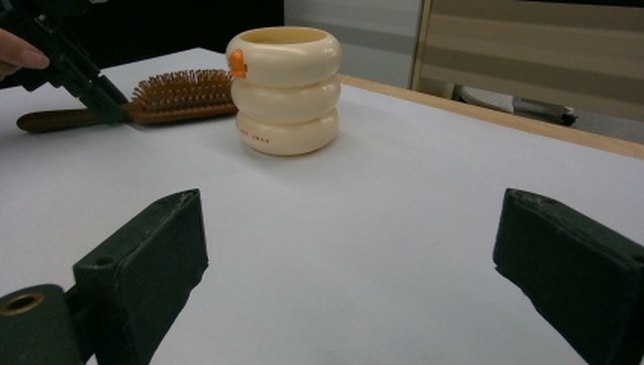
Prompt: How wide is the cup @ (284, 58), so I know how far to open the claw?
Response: roughly 9.6 cm

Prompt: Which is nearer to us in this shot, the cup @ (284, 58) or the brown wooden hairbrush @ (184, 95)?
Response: the cup

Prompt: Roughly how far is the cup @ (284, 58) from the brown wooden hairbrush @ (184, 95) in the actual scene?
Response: roughly 16.3 cm

